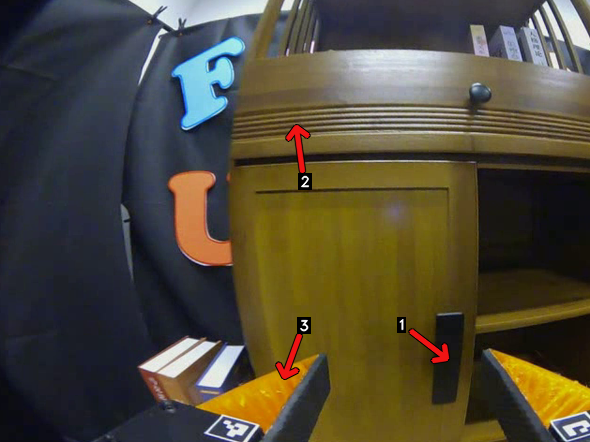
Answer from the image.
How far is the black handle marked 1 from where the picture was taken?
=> 10.3 inches from the camera.
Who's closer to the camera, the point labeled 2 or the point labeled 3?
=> The point labeled 3 is closest.
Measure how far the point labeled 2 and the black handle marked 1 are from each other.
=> It's about 12.9 inches.
